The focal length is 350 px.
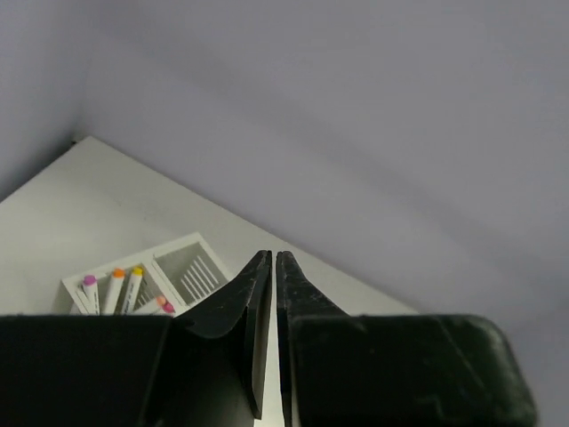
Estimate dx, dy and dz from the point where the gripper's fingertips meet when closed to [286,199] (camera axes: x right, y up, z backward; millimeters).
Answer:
(5, 57, -605)

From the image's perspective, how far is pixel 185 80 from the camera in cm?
61.1

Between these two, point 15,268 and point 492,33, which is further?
point 492,33

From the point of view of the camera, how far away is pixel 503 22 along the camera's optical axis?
519mm

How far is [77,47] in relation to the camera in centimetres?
52.4

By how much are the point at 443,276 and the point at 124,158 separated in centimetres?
77.6

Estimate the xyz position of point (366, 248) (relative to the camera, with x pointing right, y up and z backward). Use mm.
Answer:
(189, -71, -825)

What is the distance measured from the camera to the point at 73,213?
0.54m

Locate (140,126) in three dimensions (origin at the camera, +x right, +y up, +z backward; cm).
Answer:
(-28.4, 17.8, -67.3)

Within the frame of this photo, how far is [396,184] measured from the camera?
2.335ft

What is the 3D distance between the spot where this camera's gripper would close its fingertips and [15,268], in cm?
46.2

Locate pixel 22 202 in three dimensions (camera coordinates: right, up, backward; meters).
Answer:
(-0.389, 0.024, -0.506)

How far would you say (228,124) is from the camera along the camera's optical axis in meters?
0.66

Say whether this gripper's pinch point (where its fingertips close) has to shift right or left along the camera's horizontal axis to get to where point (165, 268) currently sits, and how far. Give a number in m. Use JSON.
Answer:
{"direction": "left", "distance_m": 0.160}

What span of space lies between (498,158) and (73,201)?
2.491 feet

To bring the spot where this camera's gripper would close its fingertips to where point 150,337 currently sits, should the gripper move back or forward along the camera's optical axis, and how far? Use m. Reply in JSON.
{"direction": "back", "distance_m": 0.114}

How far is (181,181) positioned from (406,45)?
1.636ft

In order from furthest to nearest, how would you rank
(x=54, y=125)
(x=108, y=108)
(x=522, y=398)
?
(x=108, y=108), (x=54, y=125), (x=522, y=398)

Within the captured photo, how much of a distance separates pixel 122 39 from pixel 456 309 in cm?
98.3

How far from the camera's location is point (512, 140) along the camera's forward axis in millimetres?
633

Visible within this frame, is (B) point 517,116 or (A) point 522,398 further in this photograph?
(B) point 517,116

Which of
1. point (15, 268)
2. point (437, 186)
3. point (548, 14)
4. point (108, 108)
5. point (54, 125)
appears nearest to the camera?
point (15, 268)

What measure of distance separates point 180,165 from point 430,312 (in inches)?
29.66

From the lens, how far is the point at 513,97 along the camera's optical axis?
1.922 ft

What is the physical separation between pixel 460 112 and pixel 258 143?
37.0 cm

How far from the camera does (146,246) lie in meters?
0.58

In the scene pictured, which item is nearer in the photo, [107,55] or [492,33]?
[492,33]
